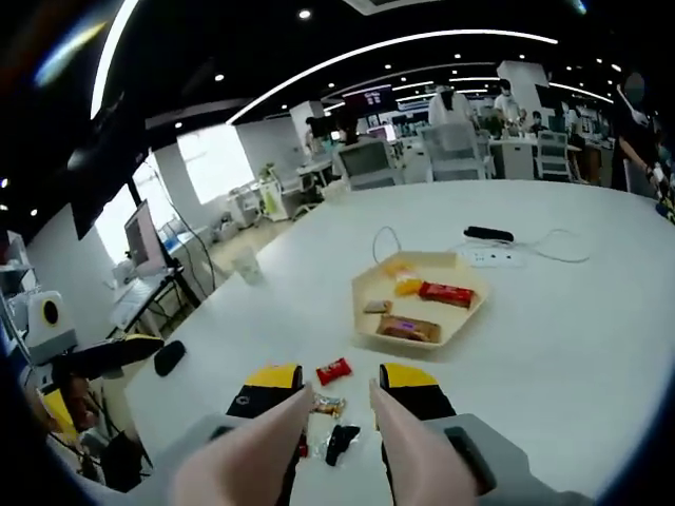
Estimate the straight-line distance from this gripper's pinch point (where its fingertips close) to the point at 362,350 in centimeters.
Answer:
17.3

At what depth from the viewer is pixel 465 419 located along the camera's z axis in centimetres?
5.3

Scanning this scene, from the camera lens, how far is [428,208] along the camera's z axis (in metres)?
0.633

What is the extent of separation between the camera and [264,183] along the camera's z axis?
11.827 feet

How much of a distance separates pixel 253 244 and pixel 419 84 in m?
5.774

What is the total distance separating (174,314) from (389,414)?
2.934 m

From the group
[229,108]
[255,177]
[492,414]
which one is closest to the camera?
[492,414]

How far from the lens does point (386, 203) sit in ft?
2.518

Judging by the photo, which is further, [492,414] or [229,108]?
[229,108]

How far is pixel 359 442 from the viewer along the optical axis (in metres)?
0.176

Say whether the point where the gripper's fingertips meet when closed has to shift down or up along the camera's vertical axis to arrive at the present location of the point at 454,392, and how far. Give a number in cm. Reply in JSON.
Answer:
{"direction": "down", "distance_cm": 8.8}

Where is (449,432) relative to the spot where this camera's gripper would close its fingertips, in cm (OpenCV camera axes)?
(2.3, -0.2, -8.0)

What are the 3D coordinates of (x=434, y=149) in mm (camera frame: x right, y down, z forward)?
(713, -864, 1453)

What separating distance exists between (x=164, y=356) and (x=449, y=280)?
59.0 cm

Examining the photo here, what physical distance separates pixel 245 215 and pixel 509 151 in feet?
14.823

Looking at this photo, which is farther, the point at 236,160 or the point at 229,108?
the point at 236,160

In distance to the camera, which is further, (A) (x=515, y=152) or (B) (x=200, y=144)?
(B) (x=200, y=144)

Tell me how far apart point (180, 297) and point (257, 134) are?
449.8 cm

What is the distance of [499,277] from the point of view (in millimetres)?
308

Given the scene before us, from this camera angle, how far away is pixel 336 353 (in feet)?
0.962

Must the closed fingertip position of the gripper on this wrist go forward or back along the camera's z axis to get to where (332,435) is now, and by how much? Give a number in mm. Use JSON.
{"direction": "forward", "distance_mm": 56}

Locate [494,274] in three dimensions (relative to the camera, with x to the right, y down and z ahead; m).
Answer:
(0.262, 0.022, 0.318)

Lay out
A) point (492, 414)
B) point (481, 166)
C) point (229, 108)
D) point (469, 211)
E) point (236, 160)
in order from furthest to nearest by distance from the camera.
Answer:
point (236, 160) > point (229, 108) > point (481, 166) > point (469, 211) > point (492, 414)

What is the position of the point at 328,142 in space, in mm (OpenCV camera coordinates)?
(-221, -2097, 3545)

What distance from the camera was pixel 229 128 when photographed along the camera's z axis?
423.0 centimetres

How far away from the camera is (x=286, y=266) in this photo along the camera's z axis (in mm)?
574

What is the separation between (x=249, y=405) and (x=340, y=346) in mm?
257
